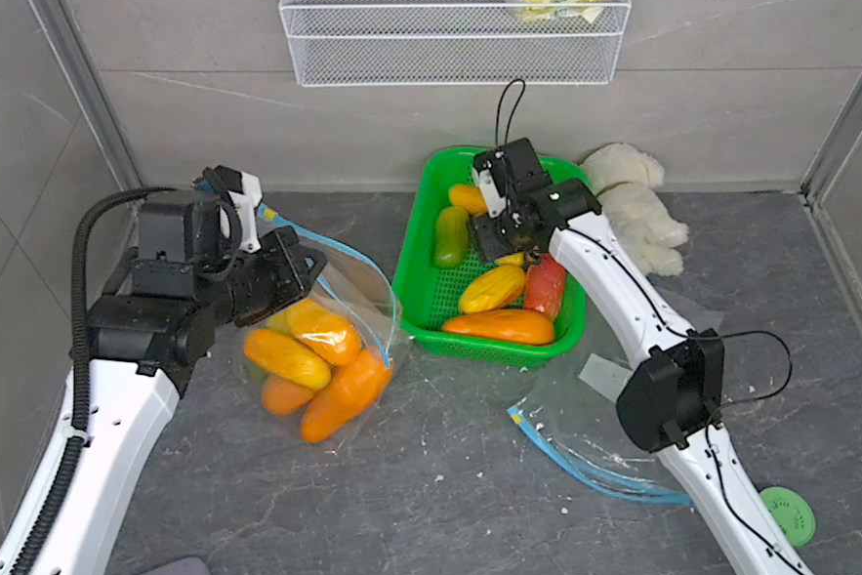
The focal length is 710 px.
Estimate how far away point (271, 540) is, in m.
0.863
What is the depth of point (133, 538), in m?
0.863
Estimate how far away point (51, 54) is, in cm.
102.2
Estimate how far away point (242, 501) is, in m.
0.892
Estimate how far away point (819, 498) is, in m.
0.894
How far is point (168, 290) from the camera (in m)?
0.557
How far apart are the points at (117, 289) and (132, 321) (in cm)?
6.5
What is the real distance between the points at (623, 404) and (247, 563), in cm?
48.2
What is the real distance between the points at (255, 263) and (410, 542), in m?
0.423
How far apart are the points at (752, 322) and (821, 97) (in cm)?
37.8
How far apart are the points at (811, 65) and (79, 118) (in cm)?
112.9
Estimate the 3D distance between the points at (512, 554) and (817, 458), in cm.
42.4
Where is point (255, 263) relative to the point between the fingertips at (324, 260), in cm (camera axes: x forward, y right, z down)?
-10.5, -4.6, 0.1
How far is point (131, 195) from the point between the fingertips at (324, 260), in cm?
21.6
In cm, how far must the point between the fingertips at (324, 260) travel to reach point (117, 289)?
23.4
